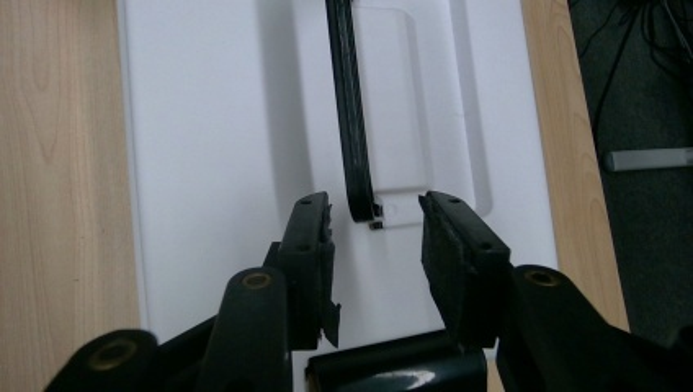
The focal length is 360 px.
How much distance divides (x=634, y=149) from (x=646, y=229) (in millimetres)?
268

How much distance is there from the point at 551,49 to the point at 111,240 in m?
0.426

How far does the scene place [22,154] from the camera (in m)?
0.234

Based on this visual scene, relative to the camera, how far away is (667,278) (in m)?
1.171

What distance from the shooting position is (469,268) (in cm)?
7.4

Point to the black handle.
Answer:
(352, 123)

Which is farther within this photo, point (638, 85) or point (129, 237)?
point (638, 85)

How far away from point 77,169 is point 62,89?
0.188ft

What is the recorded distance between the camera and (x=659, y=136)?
1.212 metres

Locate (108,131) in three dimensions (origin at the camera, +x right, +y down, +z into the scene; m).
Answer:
(-0.167, -0.046, 0.248)

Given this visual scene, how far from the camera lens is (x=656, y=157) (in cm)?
116.7

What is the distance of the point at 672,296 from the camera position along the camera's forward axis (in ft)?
3.840

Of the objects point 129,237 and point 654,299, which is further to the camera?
point 654,299

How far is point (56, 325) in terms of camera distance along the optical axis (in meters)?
0.231

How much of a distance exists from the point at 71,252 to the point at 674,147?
1662 mm

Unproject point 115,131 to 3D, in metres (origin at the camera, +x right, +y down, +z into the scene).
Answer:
(-0.163, -0.047, 0.249)

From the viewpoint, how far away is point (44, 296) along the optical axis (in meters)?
0.230

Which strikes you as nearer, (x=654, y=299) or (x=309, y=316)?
(x=309, y=316)
